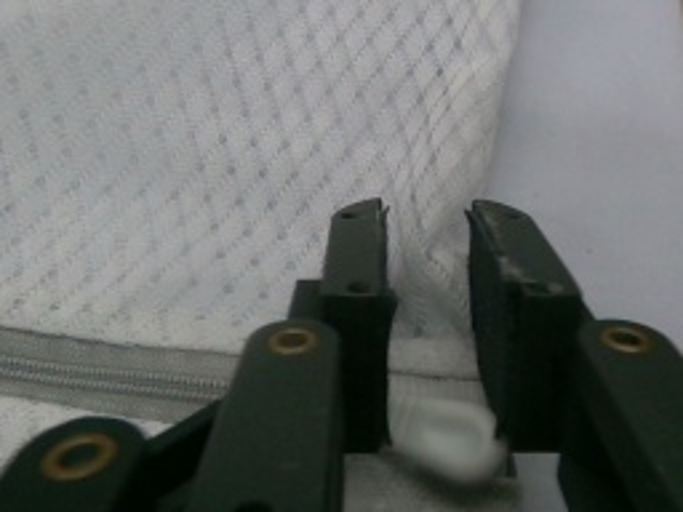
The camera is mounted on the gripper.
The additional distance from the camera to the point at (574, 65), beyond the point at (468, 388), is 4.1 centimetres.
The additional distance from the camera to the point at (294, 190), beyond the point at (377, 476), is 5.0 centimetres.
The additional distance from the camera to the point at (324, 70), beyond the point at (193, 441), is 8.6 centimetres.
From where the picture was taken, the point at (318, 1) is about 15.8 centimetres away.
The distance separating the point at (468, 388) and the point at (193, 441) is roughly 4.8 centimetres.
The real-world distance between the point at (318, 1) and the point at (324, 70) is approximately 2.2 centimetres.
